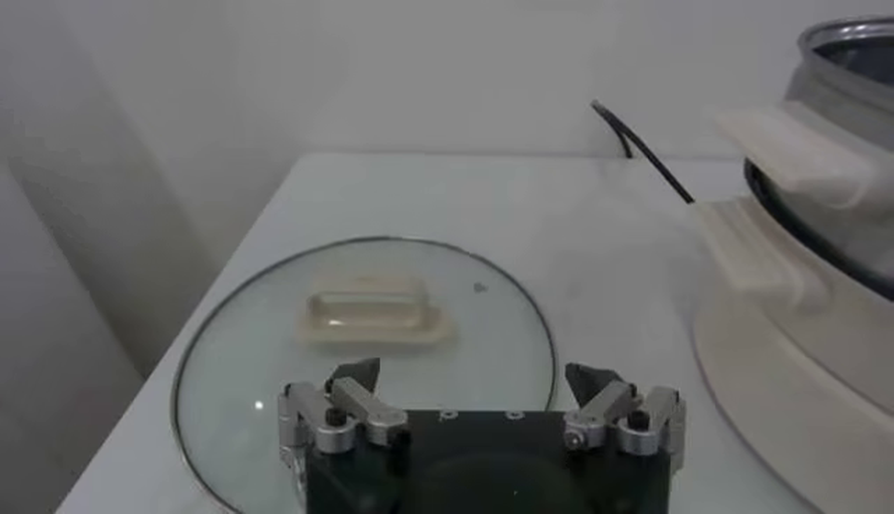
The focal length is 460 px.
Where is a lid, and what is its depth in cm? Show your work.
Location: (436, 313)
Endpoints: (175, 433), (522, 288)
Apparent span = √((522 − 175)² + (433 − 288)²) = 376 px
Real span ≈ 27.4 cm
Depth = focal length × real span / apparent span = 460 × 27.4 / 376 = 33.5 cm
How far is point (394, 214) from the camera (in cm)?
49.8
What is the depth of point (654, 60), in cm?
54.9
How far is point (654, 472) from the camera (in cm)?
13.8
